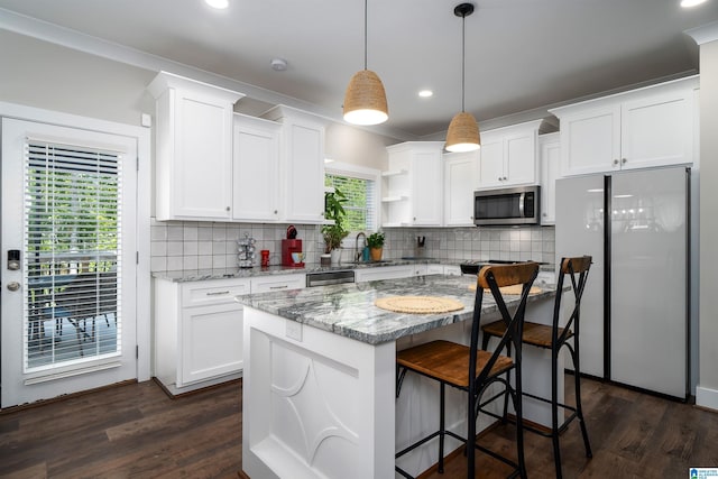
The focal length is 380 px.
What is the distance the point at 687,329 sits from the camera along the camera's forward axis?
2.81m

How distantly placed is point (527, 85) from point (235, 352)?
3.66 m

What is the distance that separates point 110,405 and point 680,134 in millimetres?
4694

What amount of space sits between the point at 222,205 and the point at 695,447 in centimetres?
357

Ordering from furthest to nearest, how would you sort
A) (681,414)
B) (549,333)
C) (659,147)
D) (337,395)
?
(659,147), (681,414), (549,333), (337,395)

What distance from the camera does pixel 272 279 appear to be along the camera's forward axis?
3303mm

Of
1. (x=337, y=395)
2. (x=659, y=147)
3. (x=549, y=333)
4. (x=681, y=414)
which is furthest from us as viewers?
(x=659, y=147)

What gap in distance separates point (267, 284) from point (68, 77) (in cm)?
212

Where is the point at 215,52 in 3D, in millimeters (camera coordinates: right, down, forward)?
(-1146, -1501, 3031)

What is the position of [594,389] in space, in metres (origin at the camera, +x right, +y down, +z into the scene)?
(1.85, 1.19, 2.98)

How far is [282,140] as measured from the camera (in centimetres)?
365

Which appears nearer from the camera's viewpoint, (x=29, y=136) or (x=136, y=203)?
(x=29, y=136)

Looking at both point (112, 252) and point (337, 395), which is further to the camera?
point (112, 252)

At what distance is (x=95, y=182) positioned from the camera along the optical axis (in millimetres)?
2859

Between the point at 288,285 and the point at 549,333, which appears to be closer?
the point at 549,333

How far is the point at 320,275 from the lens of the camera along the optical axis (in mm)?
3680

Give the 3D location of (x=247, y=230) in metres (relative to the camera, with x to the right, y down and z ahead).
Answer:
(-1.10, -0.09, 3.72)

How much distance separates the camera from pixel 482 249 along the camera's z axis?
16.0 ft

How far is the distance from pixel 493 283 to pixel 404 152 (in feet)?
12.5

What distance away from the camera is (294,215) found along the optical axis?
3734mm

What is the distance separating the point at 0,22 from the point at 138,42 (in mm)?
796

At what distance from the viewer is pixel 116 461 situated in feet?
6.56

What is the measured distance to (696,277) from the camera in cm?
288
